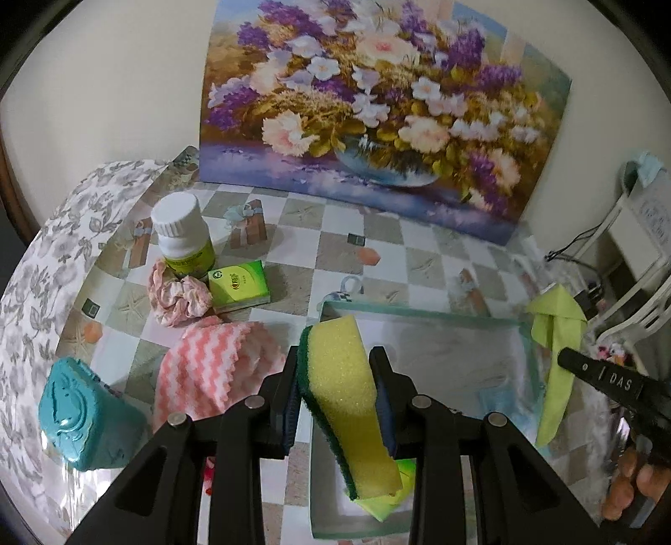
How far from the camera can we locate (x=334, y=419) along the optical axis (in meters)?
0.099

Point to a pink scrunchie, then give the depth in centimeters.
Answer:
(178, 295), 22.3 centimeters

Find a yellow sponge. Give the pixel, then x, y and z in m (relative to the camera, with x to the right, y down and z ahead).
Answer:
(347, 402), at (0.006, 0.047, 0.099)

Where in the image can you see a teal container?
(79, 419)

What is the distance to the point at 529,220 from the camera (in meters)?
0.466

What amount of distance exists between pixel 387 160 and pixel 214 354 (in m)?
0.342

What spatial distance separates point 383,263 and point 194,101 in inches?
17.84

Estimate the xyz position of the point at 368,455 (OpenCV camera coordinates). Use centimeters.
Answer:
(1.6, 7.9, 10.2)

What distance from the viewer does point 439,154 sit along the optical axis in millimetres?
331

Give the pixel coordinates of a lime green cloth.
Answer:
(553, 377)

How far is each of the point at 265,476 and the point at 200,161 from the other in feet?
1.461

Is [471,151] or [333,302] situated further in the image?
[471,151]

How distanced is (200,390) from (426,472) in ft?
0.666

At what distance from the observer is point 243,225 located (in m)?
0.334

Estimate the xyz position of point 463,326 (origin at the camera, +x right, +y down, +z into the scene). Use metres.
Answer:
(0.163, 0.049, 0.293)

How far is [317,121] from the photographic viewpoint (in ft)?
1.023

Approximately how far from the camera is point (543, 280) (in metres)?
0.404

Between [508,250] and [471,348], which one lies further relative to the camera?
[508,250]

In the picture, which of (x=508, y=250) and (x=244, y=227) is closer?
(x=244, y=227)

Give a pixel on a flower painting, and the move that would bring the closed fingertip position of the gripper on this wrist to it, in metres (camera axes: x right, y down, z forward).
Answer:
[377, 105], offset (0.061, -0.291, 0.160)

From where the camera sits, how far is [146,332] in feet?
0.742

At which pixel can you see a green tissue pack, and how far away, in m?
[238, 285], 0.256 m

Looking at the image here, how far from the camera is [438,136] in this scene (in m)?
0.311
